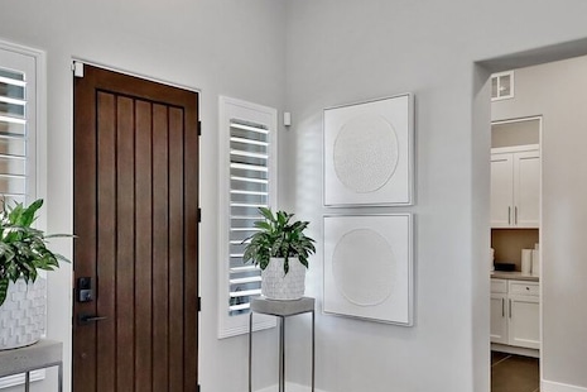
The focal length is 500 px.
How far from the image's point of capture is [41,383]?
9.42ft

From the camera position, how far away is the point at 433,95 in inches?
141

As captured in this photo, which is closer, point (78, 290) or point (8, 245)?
point (8, 245)

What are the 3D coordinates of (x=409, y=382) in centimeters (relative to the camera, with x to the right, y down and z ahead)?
(85, 136, 357)

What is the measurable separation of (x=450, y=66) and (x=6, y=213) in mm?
2850

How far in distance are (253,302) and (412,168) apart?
5.15 feet

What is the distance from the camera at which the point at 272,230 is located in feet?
12.7

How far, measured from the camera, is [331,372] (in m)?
4.06

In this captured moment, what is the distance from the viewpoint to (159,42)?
3567 millimetres

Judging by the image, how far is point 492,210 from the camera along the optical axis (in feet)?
19.2

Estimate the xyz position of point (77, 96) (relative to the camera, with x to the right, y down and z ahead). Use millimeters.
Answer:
(-1296, -593, 3122)

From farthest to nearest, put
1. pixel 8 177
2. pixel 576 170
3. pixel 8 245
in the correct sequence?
pixel 576 170 → pixel 8 177 → pixel 8 245

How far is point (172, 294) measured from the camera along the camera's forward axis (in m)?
3.56

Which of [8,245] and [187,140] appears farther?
[187,140]

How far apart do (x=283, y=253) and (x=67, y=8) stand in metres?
2.11

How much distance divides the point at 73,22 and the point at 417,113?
232cm

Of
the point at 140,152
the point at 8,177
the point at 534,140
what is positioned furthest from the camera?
the point at 534,140

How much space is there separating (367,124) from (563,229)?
6.45 ft

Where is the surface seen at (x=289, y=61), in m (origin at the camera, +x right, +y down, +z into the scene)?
(-0.03, -1.19, 4.52)

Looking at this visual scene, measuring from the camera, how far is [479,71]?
345 centimetres

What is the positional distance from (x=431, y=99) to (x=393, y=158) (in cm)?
50

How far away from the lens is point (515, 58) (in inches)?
130

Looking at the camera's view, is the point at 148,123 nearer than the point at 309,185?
Yes
